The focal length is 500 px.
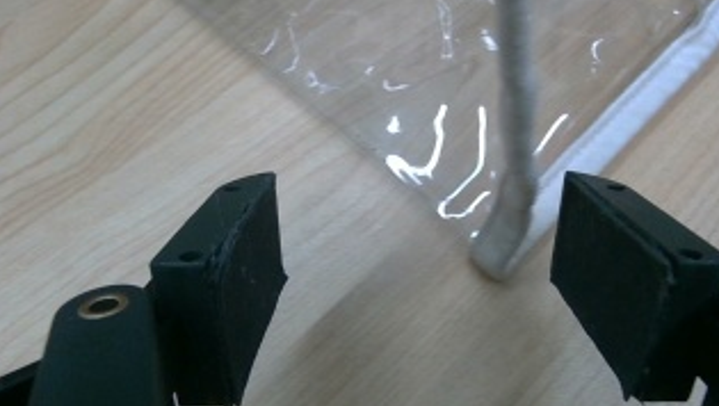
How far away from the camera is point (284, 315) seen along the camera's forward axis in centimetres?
11.9

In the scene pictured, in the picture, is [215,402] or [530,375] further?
[530,375]

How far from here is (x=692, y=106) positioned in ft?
0.46

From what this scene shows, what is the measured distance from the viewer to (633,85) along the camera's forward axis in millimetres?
144

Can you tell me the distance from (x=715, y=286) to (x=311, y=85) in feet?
0.40

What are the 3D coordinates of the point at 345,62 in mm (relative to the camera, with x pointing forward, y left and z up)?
(160, 4, 44)

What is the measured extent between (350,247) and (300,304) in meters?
0.02

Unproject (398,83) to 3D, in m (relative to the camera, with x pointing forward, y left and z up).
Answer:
(0.153, -0.012, 0.037)

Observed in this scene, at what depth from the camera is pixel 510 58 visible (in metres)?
0.15

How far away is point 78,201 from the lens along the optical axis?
142 mm

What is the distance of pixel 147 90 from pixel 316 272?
0.09m

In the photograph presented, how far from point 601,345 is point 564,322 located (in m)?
0.03

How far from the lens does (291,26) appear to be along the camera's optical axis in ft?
0.56

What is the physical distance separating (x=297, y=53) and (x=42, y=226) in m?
0.09

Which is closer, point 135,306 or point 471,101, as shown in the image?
point 135,306

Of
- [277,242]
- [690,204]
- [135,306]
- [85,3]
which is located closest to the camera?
[135,306]

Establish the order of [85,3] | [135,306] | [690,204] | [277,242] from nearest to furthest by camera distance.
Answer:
1. [135,306]
2. [277,242]
3. [690,204]
4. [85,3]

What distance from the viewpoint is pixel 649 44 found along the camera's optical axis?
15.2 cm

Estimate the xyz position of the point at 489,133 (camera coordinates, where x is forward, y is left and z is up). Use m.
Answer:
(0.140, -0.037, 0.020)

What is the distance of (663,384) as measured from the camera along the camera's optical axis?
0.235ft

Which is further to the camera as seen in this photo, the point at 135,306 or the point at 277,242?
the point at 277,242

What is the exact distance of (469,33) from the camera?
0.529ft
